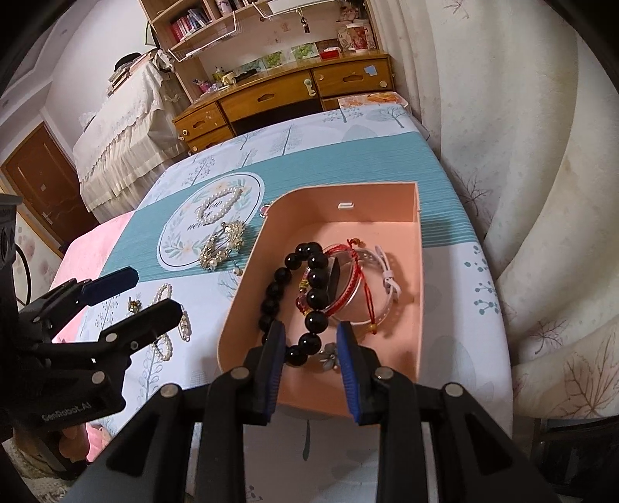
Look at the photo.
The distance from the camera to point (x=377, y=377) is 7.5 cm.
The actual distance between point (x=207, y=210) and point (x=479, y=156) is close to 46.5 cm.
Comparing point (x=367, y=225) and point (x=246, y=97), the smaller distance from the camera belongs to point (x=367, y=225).
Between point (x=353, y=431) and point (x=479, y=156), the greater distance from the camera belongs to point (x=479, y=156).
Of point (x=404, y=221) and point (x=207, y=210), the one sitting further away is point (x=207, y=210).
